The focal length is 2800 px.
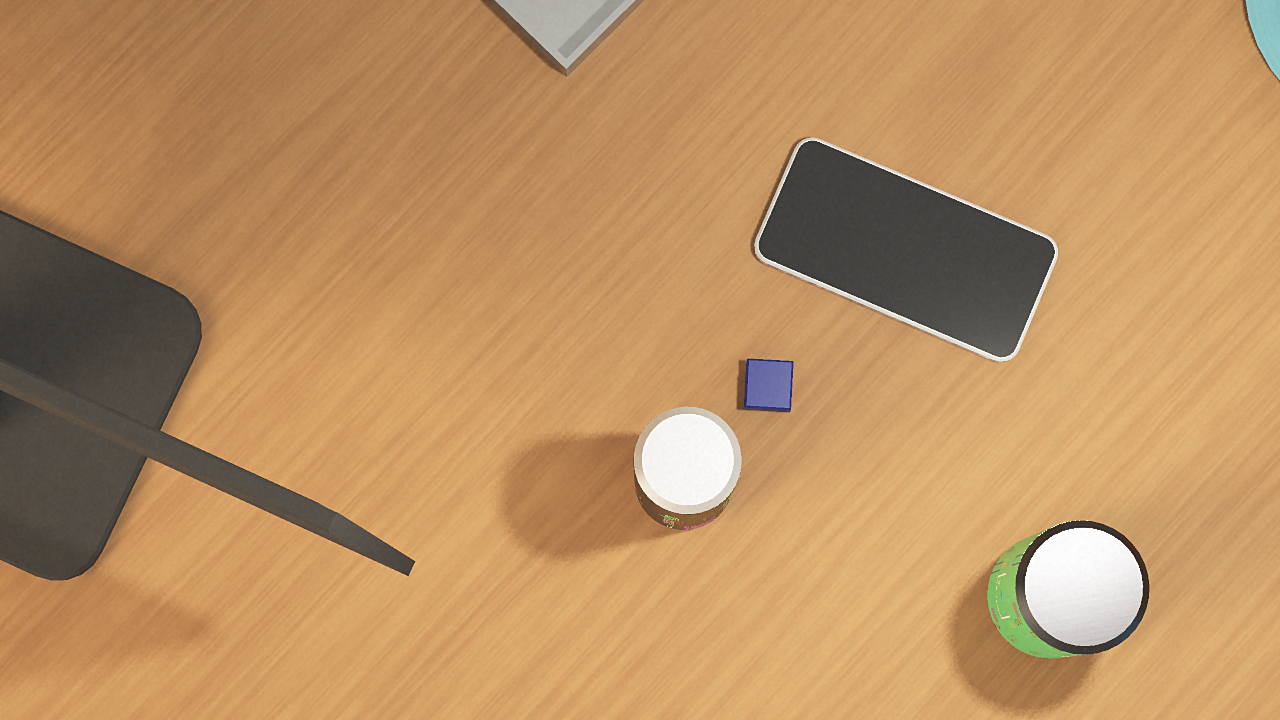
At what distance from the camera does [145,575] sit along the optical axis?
1497 millimetres

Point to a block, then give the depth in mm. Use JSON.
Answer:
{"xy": [768, 385], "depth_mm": 1496}

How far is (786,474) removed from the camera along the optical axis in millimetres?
1503

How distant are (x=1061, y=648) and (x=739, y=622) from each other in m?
0.20

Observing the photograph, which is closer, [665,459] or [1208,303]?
[665,459]

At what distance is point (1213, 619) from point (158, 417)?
0.57 meters

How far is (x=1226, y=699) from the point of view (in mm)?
1489

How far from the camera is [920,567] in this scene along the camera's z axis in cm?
149.7

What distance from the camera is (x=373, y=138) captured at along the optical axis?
1526 mm

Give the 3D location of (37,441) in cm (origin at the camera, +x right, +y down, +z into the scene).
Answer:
(-32.2, 4.4, 149.6)

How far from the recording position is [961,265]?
4.950 ft

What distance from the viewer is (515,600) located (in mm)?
1495

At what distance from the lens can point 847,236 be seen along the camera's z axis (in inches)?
59.48

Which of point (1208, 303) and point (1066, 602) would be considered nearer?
point (1066, 602)

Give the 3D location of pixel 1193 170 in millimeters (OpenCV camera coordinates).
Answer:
(301, -103, 1523)

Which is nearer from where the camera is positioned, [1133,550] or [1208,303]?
[1133,550]

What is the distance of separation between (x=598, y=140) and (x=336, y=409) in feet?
0.67

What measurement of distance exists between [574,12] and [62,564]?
0.41 m
